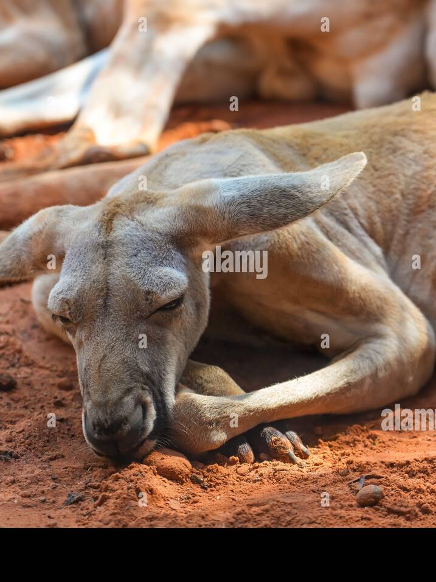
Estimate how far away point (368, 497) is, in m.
3.29
